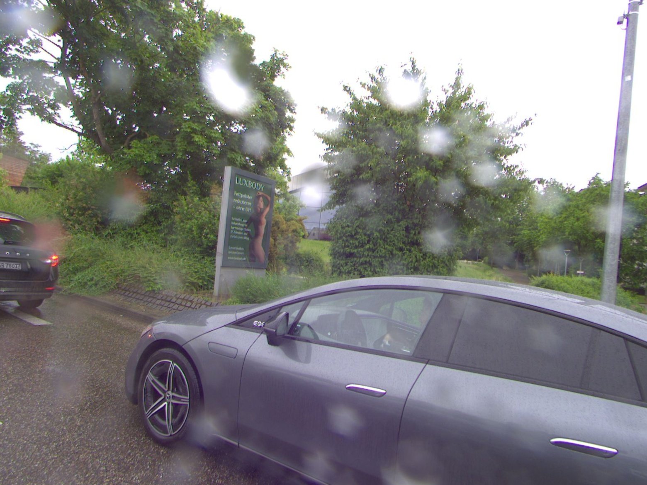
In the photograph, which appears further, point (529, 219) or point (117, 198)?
point (529, 219)

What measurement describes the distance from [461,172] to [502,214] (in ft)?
4.13

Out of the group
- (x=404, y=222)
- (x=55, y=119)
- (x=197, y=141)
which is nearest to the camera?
(x=404, y=222)

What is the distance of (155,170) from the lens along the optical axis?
11192mm

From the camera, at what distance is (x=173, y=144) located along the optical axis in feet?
37.4

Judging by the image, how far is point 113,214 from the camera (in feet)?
39.7

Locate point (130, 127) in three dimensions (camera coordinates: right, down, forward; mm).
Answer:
(-5503, -3157, 11876)

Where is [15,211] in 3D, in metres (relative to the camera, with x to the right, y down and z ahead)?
(-12.49, -1.22, 16.85)

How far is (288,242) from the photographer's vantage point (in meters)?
10.4

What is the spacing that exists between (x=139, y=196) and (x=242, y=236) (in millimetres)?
3969

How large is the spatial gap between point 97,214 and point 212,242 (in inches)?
168

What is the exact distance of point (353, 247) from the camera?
7.55 metres

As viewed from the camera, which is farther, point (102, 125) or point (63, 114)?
point (63, 114)

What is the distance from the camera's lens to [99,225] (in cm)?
1191

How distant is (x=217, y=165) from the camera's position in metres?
10.9

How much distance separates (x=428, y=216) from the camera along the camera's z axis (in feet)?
24.6

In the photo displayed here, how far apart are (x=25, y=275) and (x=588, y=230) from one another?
41.8 metres

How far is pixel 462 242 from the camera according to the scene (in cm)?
796

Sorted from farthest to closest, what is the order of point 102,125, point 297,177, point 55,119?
1. point 297,177
2. point 55,119
3. point 102,125

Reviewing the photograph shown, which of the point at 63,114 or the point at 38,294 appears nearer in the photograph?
the point at 38,294

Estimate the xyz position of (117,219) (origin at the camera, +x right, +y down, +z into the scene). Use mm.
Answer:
(-5388, -582, 10864)

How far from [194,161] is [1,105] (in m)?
7.84

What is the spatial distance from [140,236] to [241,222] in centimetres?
390
